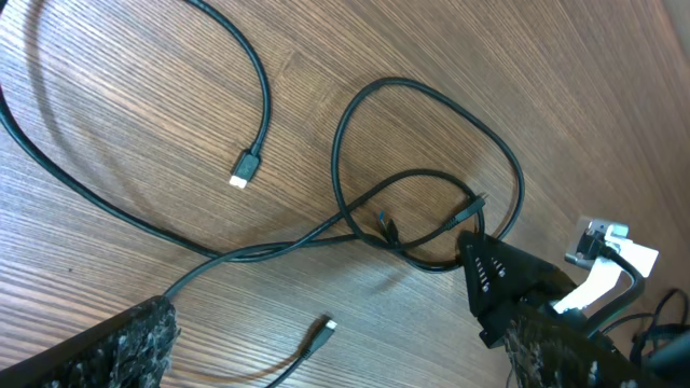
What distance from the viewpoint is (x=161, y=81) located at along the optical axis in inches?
8.82

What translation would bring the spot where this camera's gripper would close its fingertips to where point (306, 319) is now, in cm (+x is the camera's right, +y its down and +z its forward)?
(-3.5, 8.1, 22.6)

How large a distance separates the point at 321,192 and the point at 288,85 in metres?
0.088

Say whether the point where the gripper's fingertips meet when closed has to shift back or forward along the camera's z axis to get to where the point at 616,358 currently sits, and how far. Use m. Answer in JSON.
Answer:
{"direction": "back", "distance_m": 0.031}

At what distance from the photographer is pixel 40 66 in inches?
7.87

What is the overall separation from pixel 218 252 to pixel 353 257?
0.117m

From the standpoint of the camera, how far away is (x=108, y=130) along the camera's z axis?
0.221 metres

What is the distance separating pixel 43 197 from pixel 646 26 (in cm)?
56.6

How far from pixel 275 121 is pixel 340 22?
8.6 centimetres

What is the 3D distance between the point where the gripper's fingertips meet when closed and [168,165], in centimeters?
19.7

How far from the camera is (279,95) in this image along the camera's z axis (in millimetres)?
254

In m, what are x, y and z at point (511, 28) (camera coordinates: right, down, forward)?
(0.148, -0.149, 0.310)

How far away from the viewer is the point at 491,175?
35.3 cm

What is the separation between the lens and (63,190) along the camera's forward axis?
0.221 m

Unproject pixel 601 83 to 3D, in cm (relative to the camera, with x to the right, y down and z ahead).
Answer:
(27.4, -12.0, 37.2)

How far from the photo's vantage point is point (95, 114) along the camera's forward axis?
0.710ft

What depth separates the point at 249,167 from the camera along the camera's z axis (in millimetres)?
258

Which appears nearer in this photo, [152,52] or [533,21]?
[152,52]

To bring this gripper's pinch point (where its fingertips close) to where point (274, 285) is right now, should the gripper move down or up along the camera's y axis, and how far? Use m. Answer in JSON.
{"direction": "down", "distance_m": 0.043}

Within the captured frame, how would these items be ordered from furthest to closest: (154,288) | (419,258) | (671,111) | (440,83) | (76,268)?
(671,111)
(419,258)
(440,83)
(154,288)
(76,268)

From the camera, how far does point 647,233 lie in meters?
0.496

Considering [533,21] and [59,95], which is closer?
[59,95]

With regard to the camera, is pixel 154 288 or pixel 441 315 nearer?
pixel 154 288

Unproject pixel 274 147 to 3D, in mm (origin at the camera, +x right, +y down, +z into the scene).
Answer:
(-54, -36, 264)

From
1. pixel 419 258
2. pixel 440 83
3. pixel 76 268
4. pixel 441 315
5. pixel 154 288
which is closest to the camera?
pixel 76 268

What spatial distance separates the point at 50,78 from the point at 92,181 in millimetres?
65

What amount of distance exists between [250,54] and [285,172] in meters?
0.088
